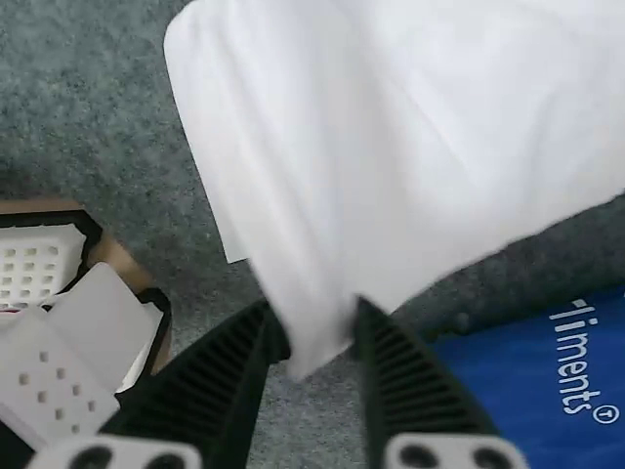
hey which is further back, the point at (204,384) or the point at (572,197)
point at (572,197)
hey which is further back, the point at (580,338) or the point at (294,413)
point at (294,413)
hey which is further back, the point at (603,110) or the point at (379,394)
point at (603,110)
